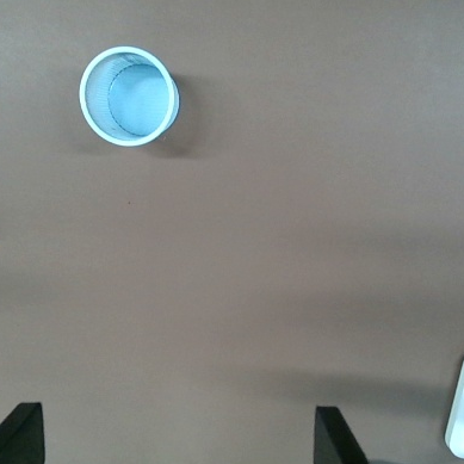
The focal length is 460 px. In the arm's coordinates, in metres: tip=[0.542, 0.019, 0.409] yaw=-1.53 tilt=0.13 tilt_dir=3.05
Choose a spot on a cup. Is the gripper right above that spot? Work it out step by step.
Cup: at (129, 91)
Spot straight below the gripper: (208, 215)
Offset right in the image ~ -0.087 m
Offset up in the image ~ 0.145 m
Image right, in the arm's axes = (cos(yaw), sin(yaw)) = (cos(-1.53), sin(-1.53)) = (0.041, -0.999)
Image up, in the arm's axes = (-sin(yaw), cos(yaw)) = (0.999, 0.041)
Move = offset right * image right + offset up * image up = -0.087 * (0.041, -0.999) + 0.145 * (0.999, 0.041) = (0.141, 0.093) m
New position = tip + move = (0.542, 0.019) + (0.141, 0.093) = (0.683, 0.112) m
Distance to move = sqrt(0.141**2 + 0.093**2) = 0.169 m
Lined up (within 0.02 m)? 0.169 >= 0.02, so no
